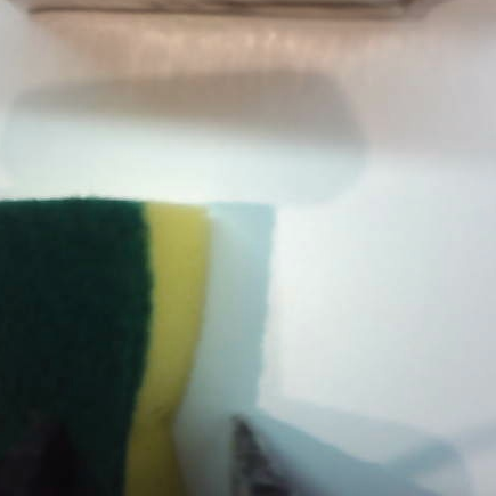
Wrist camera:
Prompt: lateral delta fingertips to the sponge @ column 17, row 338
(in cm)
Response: Left: 2.4 cm.

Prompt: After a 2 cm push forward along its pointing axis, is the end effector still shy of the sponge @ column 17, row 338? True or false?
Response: False.

